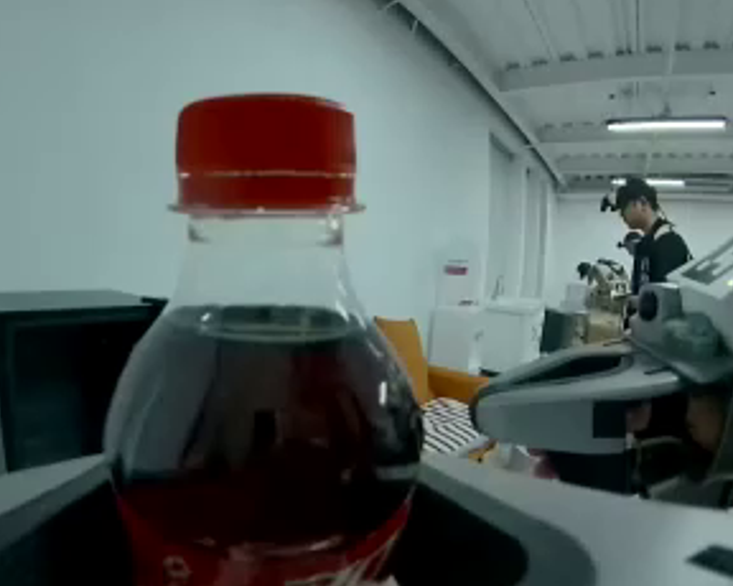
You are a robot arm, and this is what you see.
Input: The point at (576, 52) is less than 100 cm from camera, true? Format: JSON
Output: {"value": false}
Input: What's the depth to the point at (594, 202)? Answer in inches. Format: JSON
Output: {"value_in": 255.8}
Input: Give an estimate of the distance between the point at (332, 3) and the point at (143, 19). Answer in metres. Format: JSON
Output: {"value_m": 1.153}
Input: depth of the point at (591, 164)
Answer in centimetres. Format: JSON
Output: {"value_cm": 607.7}
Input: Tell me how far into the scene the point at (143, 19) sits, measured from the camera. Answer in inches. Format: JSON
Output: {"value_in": 36.4}
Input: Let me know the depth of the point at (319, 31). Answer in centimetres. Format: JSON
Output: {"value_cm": 165.2}
